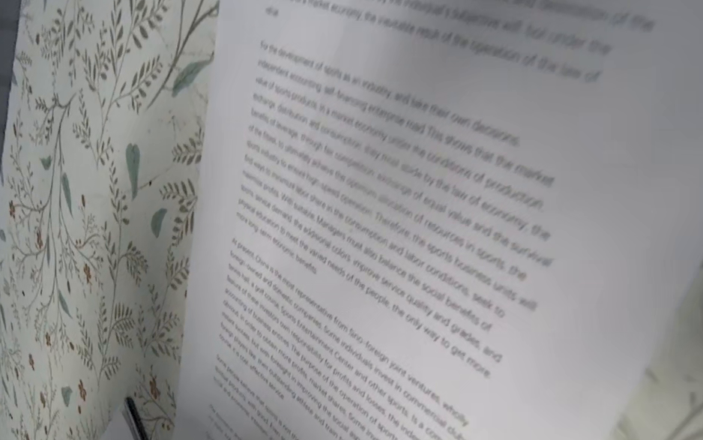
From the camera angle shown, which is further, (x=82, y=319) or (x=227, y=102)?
(x=82, y=319)

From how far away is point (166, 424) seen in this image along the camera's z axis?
31.3 cm

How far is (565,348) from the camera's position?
0.447 ft

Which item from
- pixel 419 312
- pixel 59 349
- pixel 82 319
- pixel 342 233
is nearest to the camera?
pixel 419 312

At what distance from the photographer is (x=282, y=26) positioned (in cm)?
21.2

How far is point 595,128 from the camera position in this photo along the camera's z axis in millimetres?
130

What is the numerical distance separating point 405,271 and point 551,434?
67mm

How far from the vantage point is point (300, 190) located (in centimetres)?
21.1

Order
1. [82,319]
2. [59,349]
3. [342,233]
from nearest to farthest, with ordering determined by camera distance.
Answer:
[342,233] < [82,319] < [59,349]

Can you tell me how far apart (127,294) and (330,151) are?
0.696 ft

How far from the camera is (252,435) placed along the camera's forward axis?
24.6cm

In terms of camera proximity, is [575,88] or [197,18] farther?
[197,18]

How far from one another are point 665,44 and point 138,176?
0.277 meters

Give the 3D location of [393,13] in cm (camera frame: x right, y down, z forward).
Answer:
(1.4, -6.1, 17.3)

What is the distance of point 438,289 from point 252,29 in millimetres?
132

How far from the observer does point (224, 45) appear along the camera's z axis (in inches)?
9.45

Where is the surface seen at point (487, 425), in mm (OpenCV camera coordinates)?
(43, 62, 154)

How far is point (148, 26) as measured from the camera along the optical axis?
0.286 m

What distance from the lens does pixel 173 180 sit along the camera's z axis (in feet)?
0.922

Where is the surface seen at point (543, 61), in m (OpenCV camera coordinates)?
(0.051, -0.038, 0.139)

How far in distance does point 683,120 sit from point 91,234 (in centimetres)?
36.5

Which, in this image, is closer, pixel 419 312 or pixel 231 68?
pixel 419 312

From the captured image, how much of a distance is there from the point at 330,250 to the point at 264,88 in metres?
0.072
